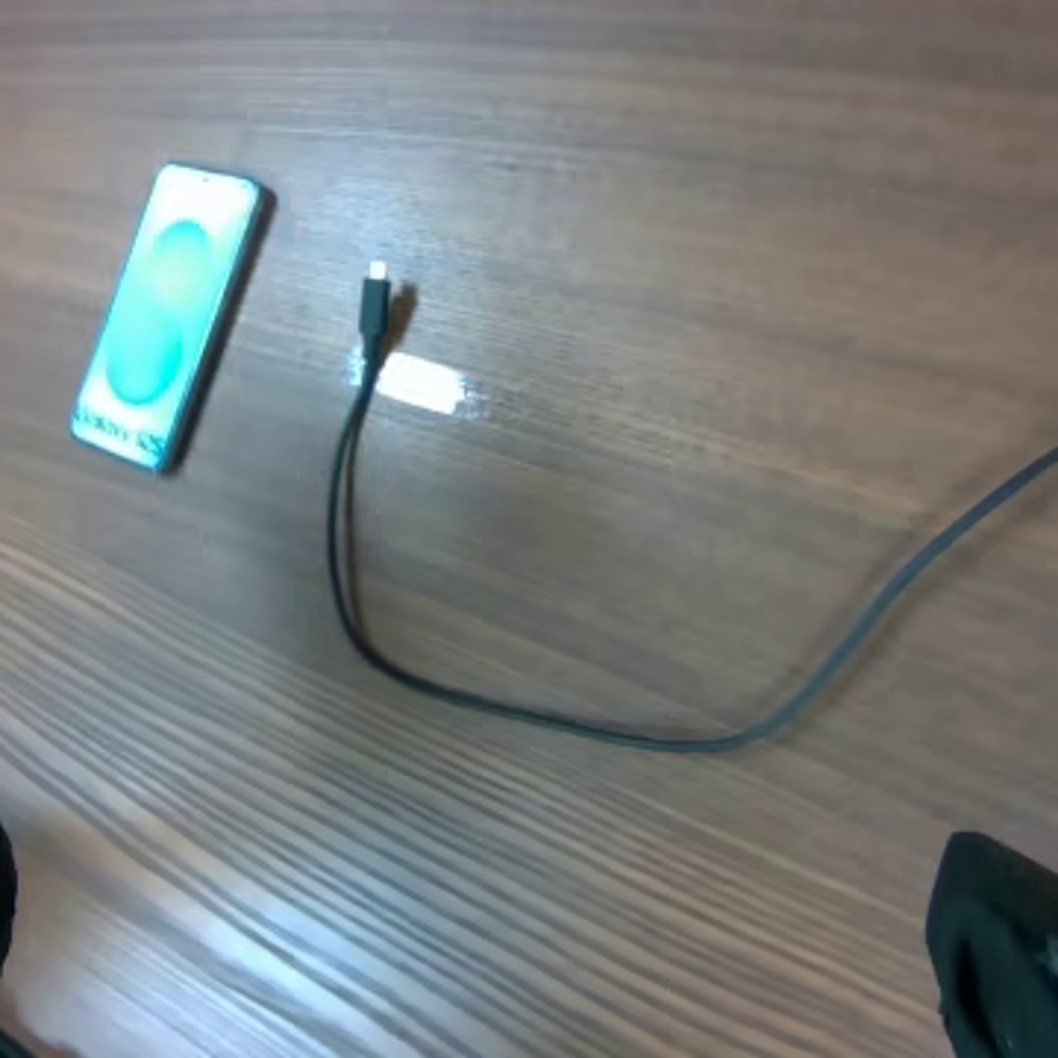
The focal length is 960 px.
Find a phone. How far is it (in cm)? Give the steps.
Location: (151, 362)
Opposite edges: (120, 455), (216, 174)
Apparent span = sqrt((216 - 120)^2 + (455 - 174)^2) = 297 px
Actual span: about 14.1 cm
Depth = focal length * actual span / apparent span = 960 * 14.1 / 297 = 45.6 cm
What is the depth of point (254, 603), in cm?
42.0
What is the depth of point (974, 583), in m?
0.302
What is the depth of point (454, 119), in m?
0.407
